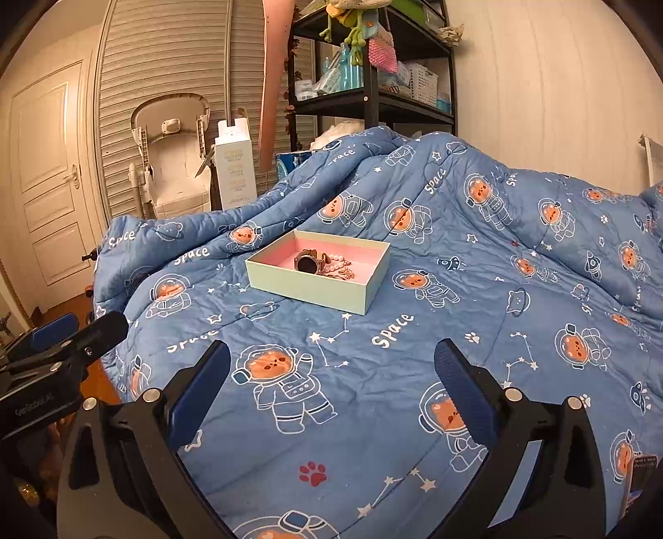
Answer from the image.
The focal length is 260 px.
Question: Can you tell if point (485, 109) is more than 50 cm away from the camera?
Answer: Yep

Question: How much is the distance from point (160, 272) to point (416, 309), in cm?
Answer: 42.6

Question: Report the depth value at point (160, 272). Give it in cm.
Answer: 38.0

